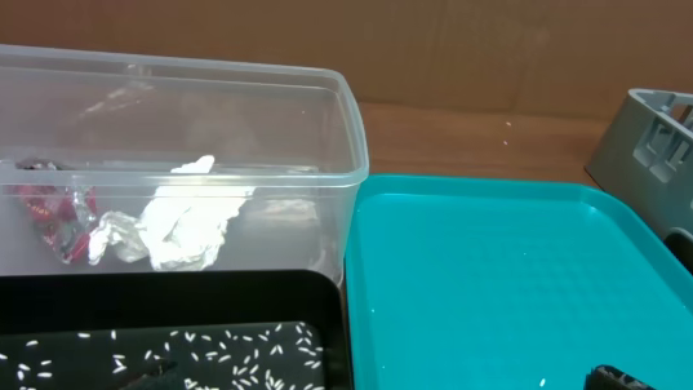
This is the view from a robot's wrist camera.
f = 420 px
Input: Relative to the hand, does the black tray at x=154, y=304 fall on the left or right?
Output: The answer is left.
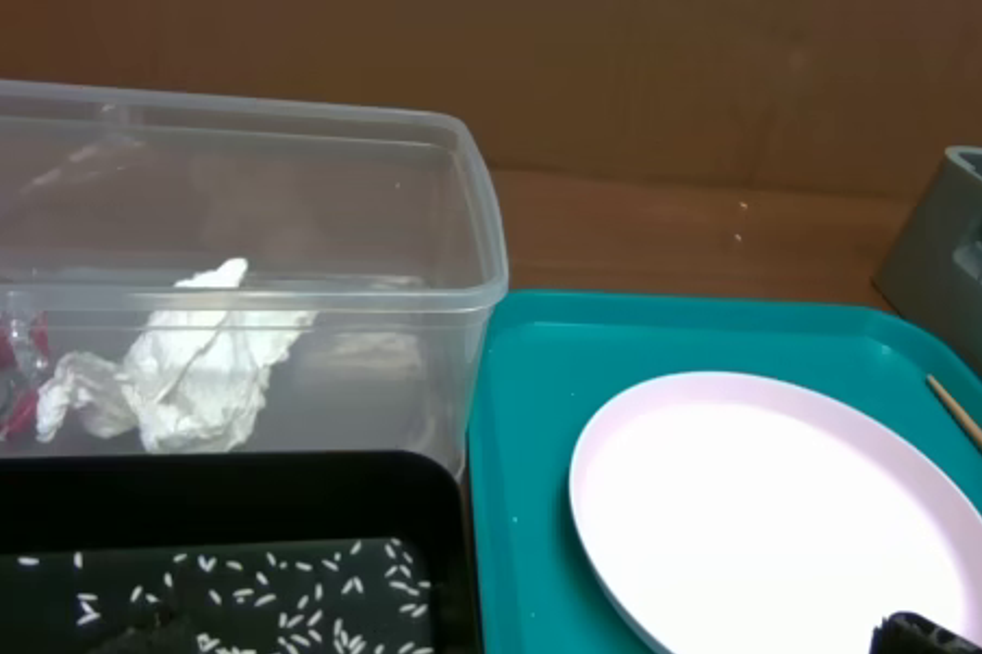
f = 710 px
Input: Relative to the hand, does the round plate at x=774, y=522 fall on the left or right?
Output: The answer is right.
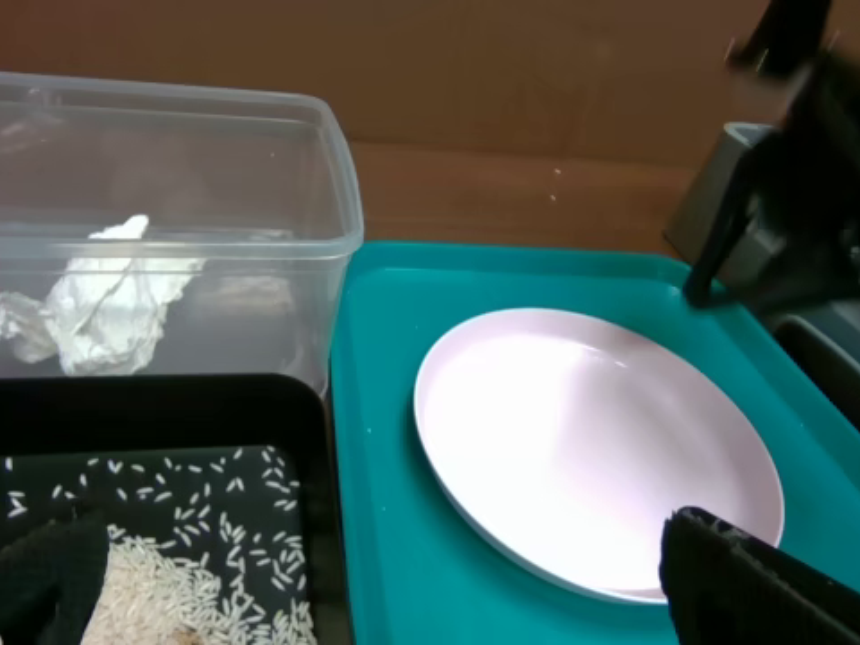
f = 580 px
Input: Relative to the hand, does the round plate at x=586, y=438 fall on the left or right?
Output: The answer is right.
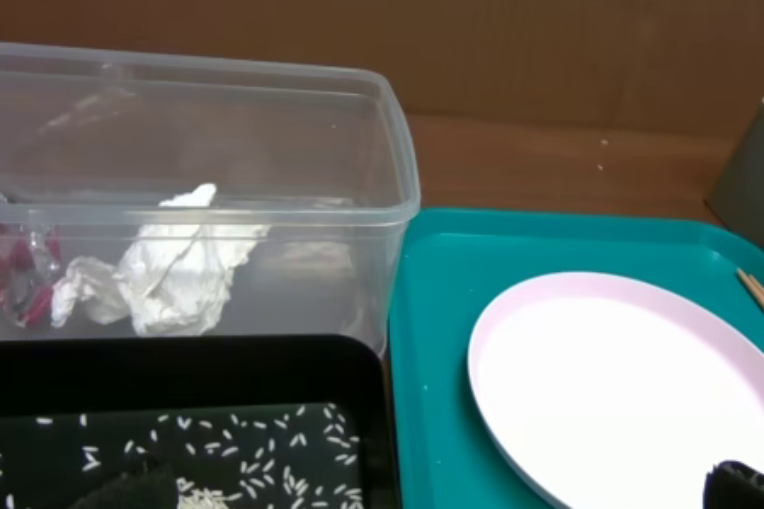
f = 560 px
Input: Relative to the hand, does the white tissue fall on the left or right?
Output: The answer is left.
